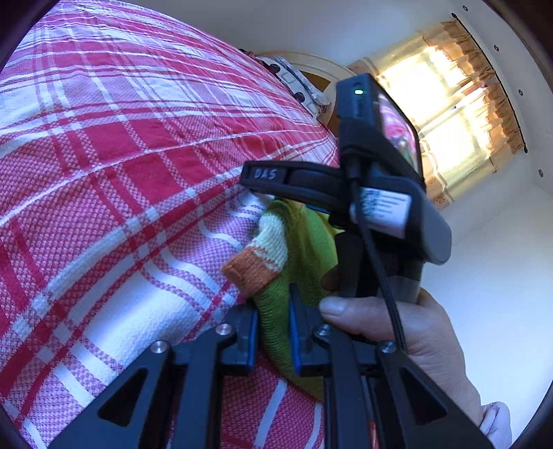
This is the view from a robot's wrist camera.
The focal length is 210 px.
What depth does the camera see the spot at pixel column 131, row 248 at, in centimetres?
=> 8.1 centimetres
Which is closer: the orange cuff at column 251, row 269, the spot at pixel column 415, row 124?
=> The orange cuff at column 251, row 269
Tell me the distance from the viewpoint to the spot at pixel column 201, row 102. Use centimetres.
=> 19.5 centimetres
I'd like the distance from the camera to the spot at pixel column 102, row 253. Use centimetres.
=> 6.6 centimetres
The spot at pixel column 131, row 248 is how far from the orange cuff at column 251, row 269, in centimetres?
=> 5.8 centimetres
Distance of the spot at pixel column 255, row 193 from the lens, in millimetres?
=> 196 millimetres
